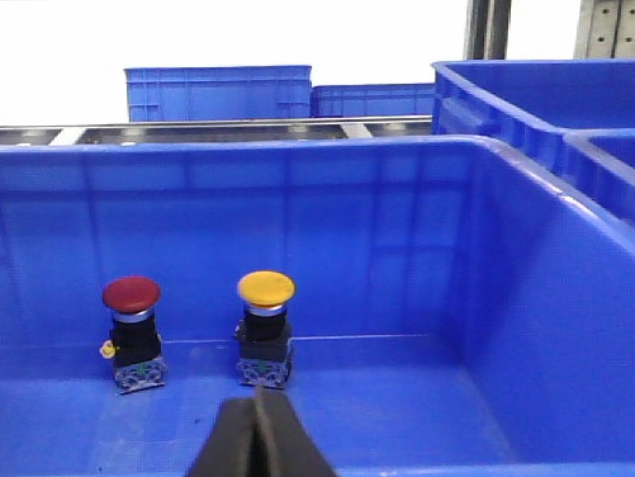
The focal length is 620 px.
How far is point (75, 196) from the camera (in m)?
0.415
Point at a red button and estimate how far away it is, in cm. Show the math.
Location: (127, 294)
Endpoints: (103, 295), (159, 295)
Apparent span = 159 - 103 = 56 px
Actual span ≈ 3.5 cm
Distance from the camera = focal length * actual span / apparent span = 620 * 3.5 / 56 = 38.8 cm
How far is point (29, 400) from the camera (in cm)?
41.6
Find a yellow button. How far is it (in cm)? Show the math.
Location: (262, 288)
Endpoints: (238, 288), (294, 288)
Apparent span = 294 - 238 = 56 px
Actual span ≈ 3.6 cm
Distance from the camera = focal length * actual span / apparent span = 620 * 3.6 / 56 = 39.9 cm
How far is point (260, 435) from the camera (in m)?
0.096
